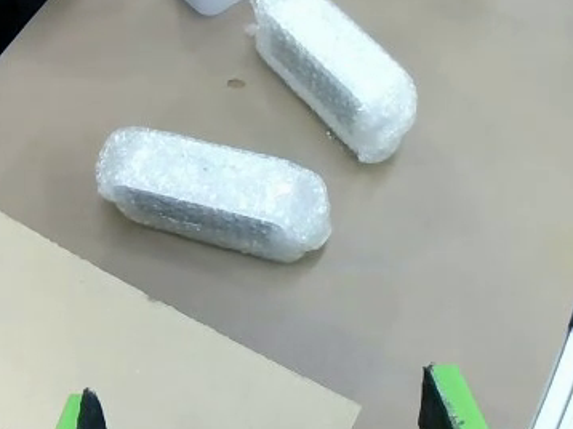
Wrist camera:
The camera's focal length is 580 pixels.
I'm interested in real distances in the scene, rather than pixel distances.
A straight line from the point at (157, 218) to the point at (274, 423) would be 193 millimetres long.
From the point at (356, 122) to the point at (572, 127) it is 242 millimetres.
The distance from the camera to the point at (274, 423) is 315 millimetres.
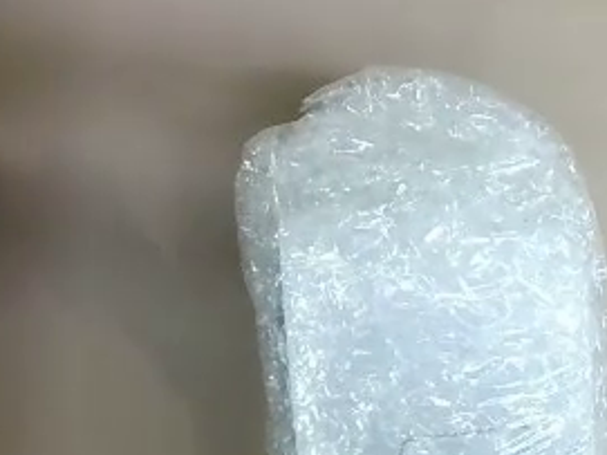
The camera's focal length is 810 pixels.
A straight line from the point at (39, 23) to the point at (220, 63) would be 46 millimetres long.
From the point at (287, 440) to the point at (411, 14) it is 112 millimetres.
The distance from the camera to the point at (411, 14) is 185 millimetres.
